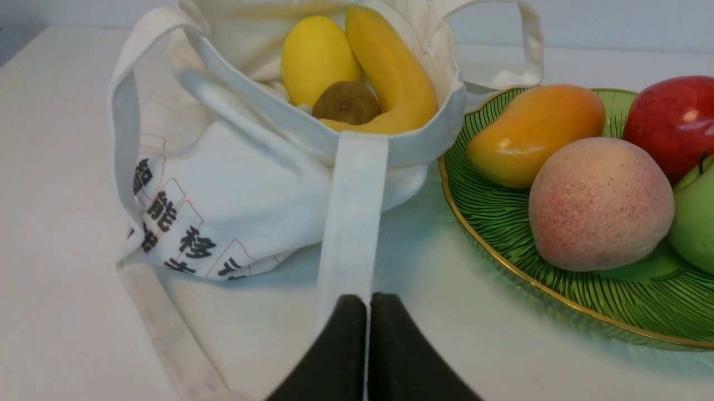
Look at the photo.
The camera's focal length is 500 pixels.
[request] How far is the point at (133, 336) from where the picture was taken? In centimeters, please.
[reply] 26.8 centimeters
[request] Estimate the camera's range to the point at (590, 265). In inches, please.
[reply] 11.4 inches
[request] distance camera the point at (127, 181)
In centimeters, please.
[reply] 25.7 centimeters
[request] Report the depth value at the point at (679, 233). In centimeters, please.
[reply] 29.7 centimeters
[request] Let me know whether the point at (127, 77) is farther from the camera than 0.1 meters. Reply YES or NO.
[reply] YES
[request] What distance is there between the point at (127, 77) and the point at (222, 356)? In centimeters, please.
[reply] 14.4 centimeters
